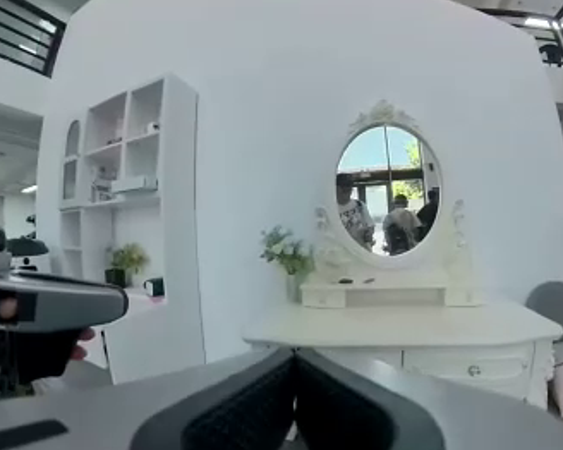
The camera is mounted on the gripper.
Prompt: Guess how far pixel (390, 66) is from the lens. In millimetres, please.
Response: 1012

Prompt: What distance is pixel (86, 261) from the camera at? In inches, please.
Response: 53.8

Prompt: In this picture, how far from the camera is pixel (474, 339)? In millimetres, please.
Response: 567

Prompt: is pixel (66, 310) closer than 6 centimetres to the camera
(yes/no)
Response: No.

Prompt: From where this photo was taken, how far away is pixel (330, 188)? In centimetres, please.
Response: 109.3

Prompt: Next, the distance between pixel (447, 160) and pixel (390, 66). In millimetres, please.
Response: 503

